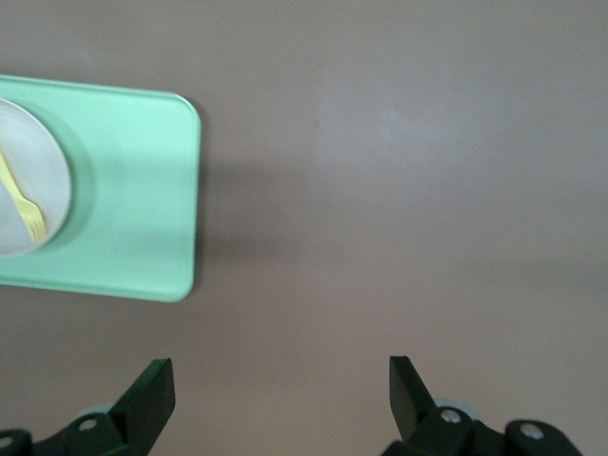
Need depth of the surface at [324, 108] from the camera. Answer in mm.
about 444 mm
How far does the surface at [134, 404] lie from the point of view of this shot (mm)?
about 116 mm
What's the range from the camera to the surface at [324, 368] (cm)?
about 52.0 cm
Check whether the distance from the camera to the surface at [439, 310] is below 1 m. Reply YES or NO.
YES
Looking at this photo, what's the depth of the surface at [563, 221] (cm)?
about 46.9 cm
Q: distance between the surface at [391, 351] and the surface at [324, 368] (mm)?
about 98 mm
